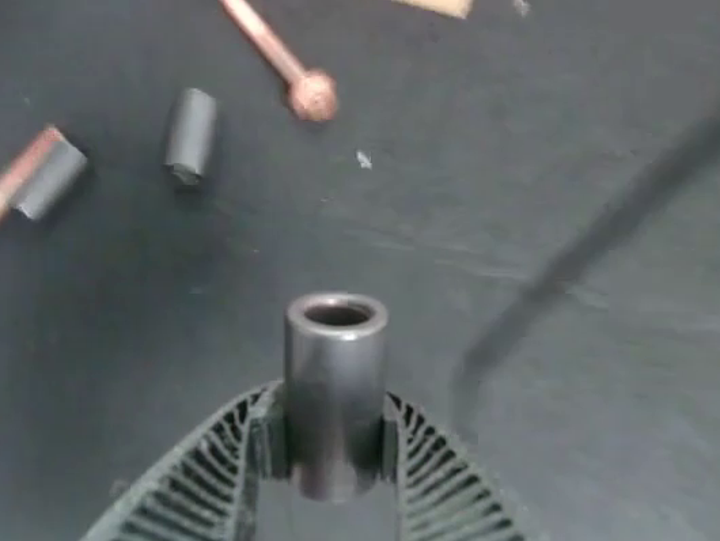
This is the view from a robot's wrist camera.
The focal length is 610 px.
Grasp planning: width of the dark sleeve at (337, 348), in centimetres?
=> It measures about 1.9 centimetres.
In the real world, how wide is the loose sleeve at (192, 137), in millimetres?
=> Probably around 18 millimetres.
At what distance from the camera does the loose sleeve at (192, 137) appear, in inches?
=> 10.2 inches or so.
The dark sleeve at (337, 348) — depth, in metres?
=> Approximately 0.108 metres.
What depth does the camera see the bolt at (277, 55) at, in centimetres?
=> It's 26.9 centimetres away.
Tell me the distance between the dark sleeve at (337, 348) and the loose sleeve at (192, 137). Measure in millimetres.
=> About 183 millimetres.
